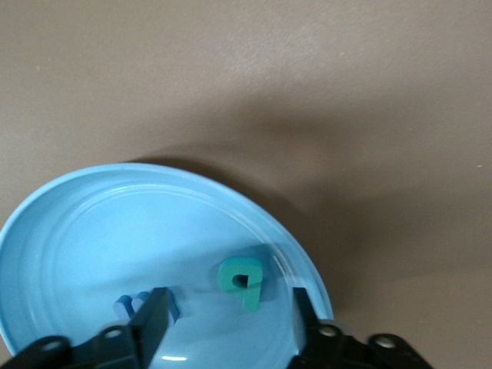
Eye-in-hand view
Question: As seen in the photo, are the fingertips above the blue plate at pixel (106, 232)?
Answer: no

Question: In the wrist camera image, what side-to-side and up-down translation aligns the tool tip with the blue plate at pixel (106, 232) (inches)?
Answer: 2.9 inches to the left, then 1.4 inches up

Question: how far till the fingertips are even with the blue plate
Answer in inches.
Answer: 0.5 inches

